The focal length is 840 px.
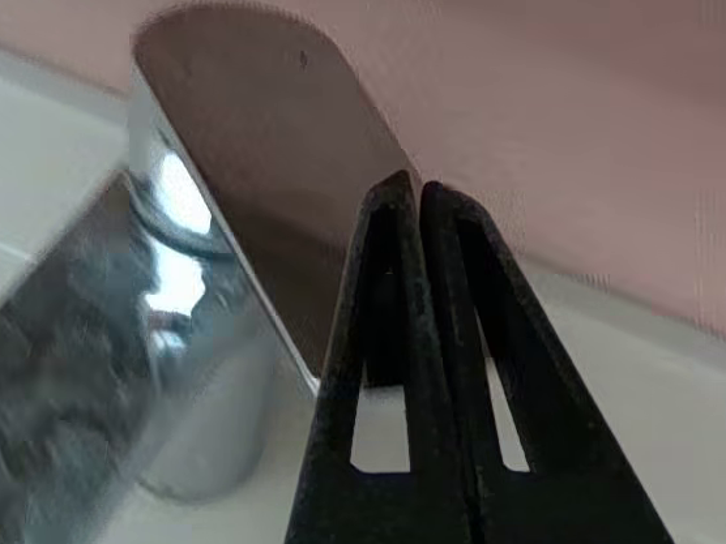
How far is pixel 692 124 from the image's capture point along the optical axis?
0.207 m

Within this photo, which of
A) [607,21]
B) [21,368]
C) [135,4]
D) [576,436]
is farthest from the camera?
[135,4]

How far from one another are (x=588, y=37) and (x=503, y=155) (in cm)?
4.4

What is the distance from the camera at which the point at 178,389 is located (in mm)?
166

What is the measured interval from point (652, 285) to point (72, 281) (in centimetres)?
16.3

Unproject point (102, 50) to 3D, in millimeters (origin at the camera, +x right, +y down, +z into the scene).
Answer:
(-80, -68, 255)

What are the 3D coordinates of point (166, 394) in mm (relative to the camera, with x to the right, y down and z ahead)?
(-38, 24, 163)

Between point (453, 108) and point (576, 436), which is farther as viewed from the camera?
point (453, 108)

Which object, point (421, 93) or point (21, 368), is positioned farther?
point (421, 93)

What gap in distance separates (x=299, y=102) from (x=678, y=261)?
0.134m

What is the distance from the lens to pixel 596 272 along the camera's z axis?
25.1 cm

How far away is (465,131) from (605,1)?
54 millimetres

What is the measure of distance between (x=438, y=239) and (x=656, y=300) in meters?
0.160

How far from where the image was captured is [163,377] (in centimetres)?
16.3

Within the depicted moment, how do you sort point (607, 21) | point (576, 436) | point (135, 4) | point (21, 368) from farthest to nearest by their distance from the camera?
1. point (135, 4)
2. point (607, 21)
3. point (21, 368)
4. point (576, 436)

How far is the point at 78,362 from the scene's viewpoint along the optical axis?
0.158 metres

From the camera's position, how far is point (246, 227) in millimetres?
133

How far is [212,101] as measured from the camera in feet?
0.490

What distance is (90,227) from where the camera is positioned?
0.177 m

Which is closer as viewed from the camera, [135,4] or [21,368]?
[21,368]

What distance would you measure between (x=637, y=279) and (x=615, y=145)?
48 millimetres

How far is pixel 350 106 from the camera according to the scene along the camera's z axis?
15.5 centimetres

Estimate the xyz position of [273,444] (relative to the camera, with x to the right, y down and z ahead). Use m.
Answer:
(-0.029, 0.056, 0.274)
